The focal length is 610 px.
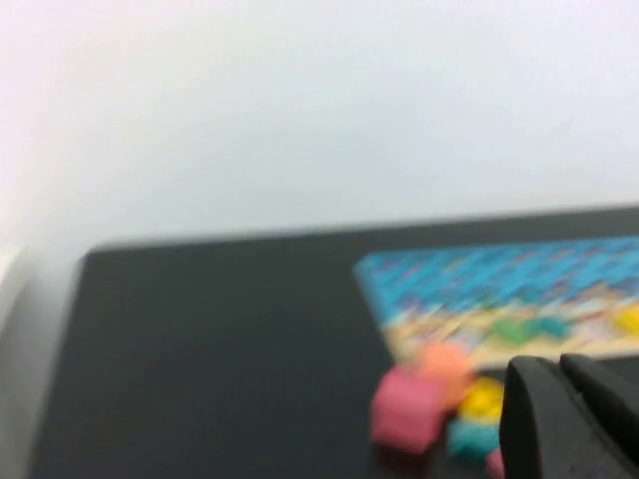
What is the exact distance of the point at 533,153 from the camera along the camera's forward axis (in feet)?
2.086

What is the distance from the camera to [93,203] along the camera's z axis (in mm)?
581

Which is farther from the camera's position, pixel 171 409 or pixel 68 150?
pixel 68 150

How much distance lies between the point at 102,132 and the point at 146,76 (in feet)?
0.216

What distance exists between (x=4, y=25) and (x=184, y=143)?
17.1 centimetres

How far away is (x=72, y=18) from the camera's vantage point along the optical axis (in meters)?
0.508

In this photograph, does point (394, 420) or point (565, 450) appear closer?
point (565, 450)

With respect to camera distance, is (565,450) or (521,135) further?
(521,135)

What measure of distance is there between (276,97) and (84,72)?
16.7 cm

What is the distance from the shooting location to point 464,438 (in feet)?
1.181

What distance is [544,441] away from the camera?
0.083 meters

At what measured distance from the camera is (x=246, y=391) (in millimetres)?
408

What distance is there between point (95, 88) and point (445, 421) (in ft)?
1.315

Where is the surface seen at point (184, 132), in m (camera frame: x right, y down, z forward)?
(-0.128, -0.105, 0.565)

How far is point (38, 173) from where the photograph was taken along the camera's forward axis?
560 mm

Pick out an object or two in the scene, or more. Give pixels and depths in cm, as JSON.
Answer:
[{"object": "pink cube", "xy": [407, 407], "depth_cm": 35.9}]

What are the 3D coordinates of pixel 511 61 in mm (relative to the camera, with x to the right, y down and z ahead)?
(183, -178, 590)

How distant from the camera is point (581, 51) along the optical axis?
59.8 centimetres
